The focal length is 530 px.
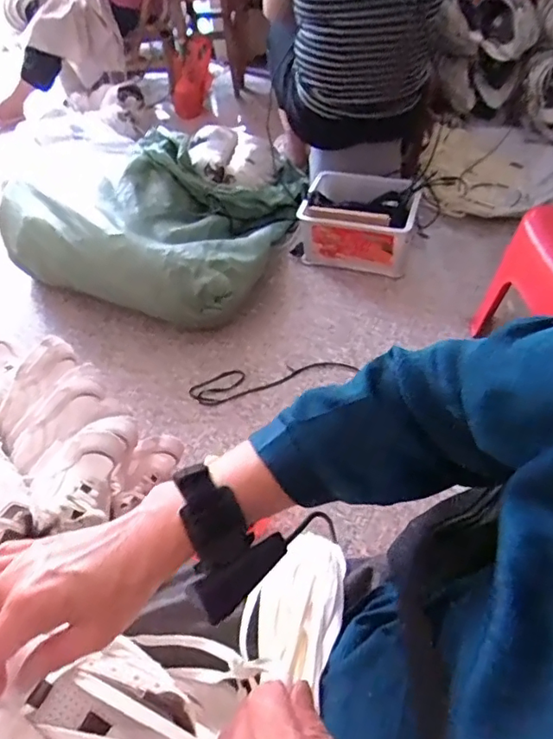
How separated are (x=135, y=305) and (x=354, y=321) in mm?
530

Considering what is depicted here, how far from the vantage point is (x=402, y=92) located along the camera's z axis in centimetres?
148.8

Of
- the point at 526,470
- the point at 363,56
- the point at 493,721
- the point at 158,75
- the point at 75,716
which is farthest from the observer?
the point at 158,75

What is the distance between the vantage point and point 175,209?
1487 mm

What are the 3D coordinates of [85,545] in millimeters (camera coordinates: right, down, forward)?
(-118, 108, 330)

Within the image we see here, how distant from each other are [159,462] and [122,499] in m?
0.174

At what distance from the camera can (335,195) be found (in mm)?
1436

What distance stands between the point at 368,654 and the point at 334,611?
6.2 cm

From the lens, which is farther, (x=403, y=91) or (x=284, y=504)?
(x=403, y=91)

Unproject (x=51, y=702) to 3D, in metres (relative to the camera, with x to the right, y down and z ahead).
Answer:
(-0.144, 0.213, 0.346)

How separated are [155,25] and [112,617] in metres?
2.420

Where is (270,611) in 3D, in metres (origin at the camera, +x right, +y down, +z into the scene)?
(-0.005, 0.205, 0.456)

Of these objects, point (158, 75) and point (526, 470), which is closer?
point (526, 470)

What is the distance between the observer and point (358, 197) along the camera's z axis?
1450 mm

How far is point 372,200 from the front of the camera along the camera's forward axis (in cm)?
146.5

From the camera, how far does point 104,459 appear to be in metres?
0.771

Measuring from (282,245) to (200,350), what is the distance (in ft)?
1.325

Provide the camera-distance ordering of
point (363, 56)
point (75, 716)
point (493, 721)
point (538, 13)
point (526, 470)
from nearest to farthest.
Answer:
point (493, 721) → point (526, 470) → point (75, 716) → point (363, 56) → point (538, 13)

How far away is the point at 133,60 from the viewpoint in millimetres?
2244

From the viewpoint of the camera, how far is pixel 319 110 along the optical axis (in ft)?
4.675

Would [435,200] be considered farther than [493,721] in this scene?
Yes

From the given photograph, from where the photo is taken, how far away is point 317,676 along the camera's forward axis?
392 mm

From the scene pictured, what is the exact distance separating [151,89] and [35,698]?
2545 millimetres
